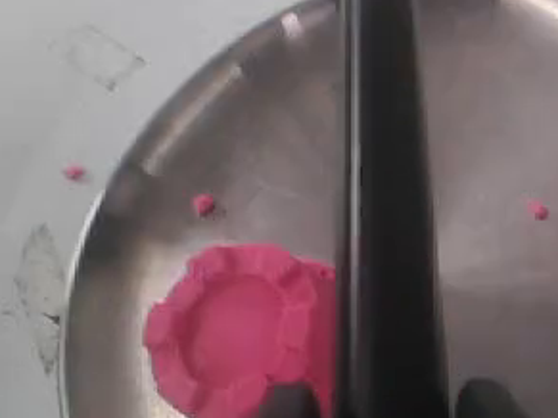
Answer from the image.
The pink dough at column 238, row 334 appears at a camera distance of 32 centimetres.
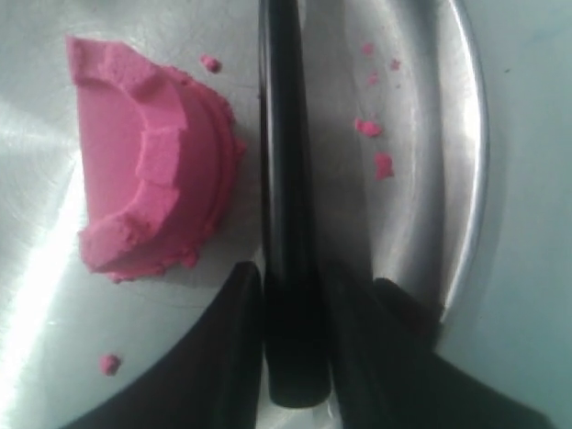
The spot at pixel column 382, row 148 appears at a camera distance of 15 centimetres.
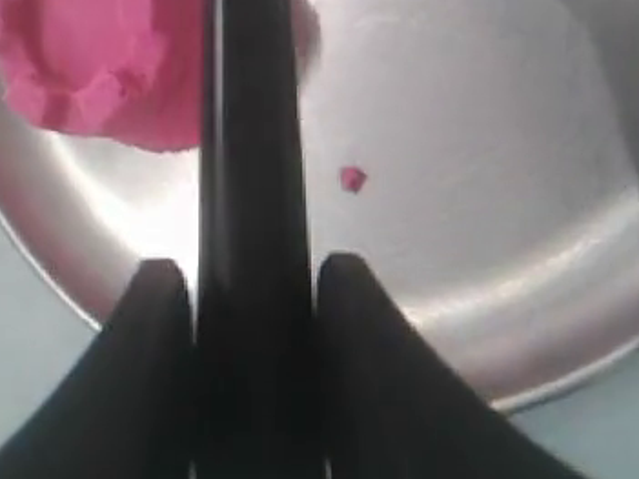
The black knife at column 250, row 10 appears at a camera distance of 12 centimetres.
